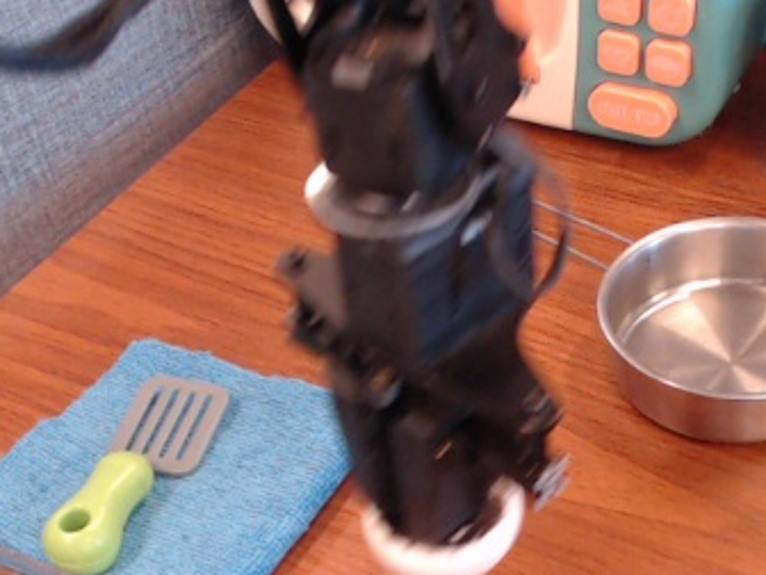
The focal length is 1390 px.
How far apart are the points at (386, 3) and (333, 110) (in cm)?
3.1
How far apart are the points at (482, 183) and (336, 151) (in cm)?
3.6
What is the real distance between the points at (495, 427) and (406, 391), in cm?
2.9
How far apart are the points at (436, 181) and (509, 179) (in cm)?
2.6
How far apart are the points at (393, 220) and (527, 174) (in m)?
0.04
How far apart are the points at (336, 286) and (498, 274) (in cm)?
4.8
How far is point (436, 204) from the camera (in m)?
0.32
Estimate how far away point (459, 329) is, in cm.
35.2
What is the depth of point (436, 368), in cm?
34.6
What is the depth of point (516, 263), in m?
0.36
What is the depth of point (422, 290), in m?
0.33
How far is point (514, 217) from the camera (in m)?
0.35
